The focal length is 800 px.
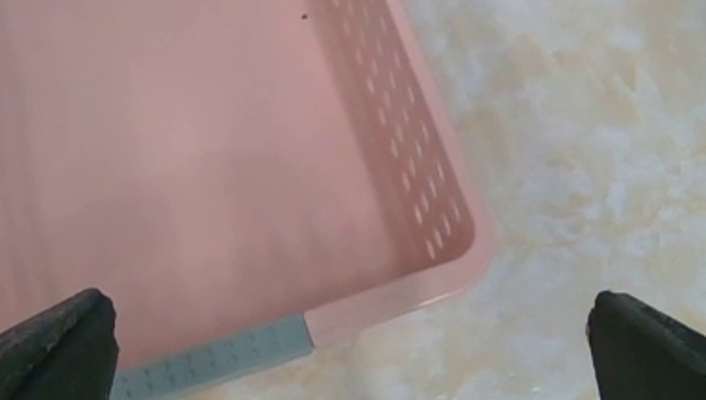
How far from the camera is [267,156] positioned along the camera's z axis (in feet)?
1.136

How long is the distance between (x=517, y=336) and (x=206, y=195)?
0.142 m

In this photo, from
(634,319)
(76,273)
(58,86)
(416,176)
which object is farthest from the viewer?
(58,86)

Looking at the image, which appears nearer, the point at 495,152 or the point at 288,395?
the point at 288,395

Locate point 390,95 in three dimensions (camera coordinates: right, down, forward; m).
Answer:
(0.015, -0.040, 0.309)

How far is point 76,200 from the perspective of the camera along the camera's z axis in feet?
1.109

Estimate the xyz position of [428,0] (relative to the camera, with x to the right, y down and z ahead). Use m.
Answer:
(0.036, -0.094, 0.376)

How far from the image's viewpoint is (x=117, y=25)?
1.198 ft

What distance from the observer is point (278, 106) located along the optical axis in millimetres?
354

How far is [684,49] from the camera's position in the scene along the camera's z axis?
0.371 m

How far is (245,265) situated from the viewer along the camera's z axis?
33.1 centimetres

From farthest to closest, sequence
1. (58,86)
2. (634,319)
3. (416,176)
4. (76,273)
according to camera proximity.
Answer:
(58,86) > (76,273) > (416,176) > (634,319)

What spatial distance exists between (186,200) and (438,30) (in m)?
0.139

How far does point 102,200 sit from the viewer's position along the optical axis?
0.338 m

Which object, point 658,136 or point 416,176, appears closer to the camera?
point 416,176

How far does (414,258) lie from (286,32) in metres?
0.120

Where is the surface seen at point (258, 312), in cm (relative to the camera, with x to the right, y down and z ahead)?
(-3.8, 4.5, 32.5)

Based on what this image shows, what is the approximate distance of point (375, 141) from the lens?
34.5 centimetres

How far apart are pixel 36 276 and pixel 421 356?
0.159 m

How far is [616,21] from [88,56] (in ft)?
0.800

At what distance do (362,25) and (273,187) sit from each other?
0.078 metres

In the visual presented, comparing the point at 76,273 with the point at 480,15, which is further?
the point at 480,15

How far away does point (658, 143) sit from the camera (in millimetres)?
355
